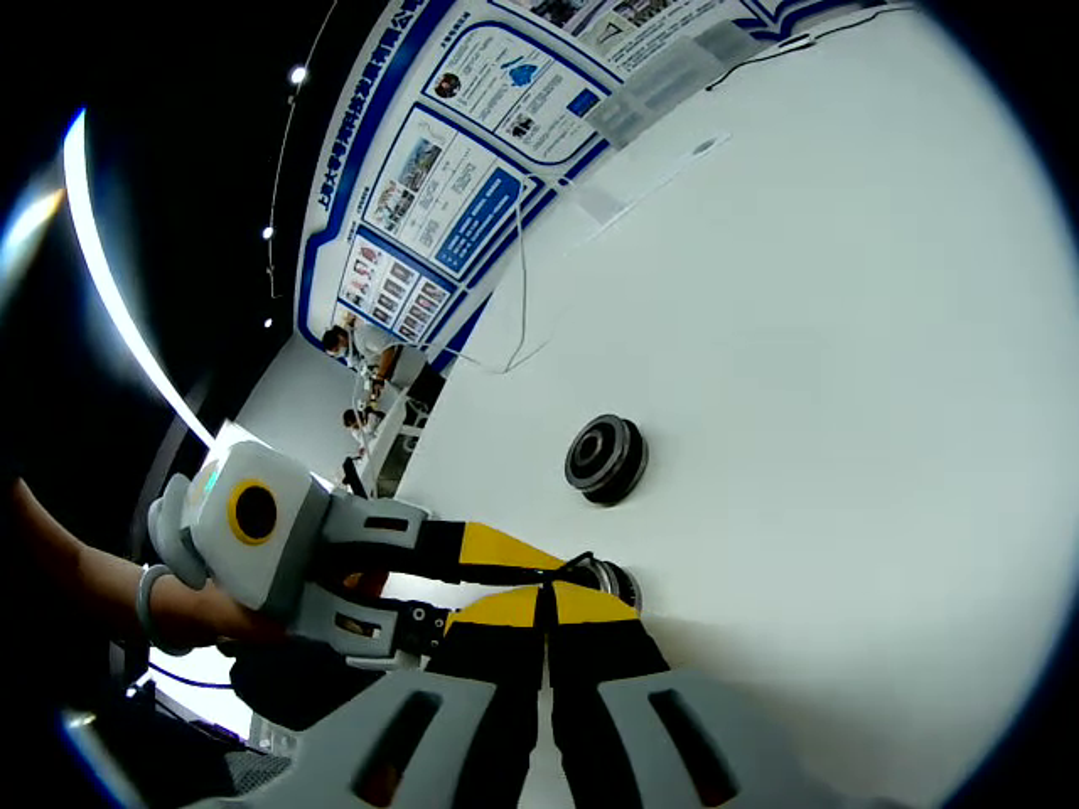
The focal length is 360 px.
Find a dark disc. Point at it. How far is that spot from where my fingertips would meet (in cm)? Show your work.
Where the fingertips would meet: at (556, 580), depth: about 12.5 cm
Dark disc: at (606, 457), depth: about 16.4 cm
Forward = object depth - fingertip depth = 16.4 - 12.5 = 3.9 cm
Right of the fingertips: about 2.4 cm
Down from the fingertips: about -4.3 cm
Total distance = sqrt(forward^2 + right^2 + down^2) = sqrt(3.9^2 + 2.4^2 + (-4.3)^2) = 6.3 cm
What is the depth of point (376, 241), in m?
2.469
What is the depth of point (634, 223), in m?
0.364
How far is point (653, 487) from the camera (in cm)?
15.5
